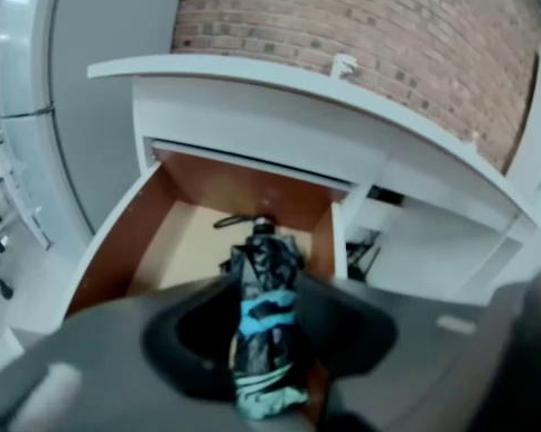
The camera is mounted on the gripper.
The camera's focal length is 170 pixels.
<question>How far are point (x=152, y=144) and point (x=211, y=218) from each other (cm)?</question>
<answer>15.4 centimetres</answer>
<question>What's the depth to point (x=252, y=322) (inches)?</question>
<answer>6.7 inches</answer>
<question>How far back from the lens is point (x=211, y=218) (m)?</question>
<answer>0.291 metres</answer>
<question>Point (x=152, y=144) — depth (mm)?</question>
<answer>191 millimetres</answer>
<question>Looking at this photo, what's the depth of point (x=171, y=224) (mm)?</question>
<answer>271 millimetres</answer>
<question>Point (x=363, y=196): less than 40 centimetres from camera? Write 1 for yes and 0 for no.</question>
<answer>1</answer>
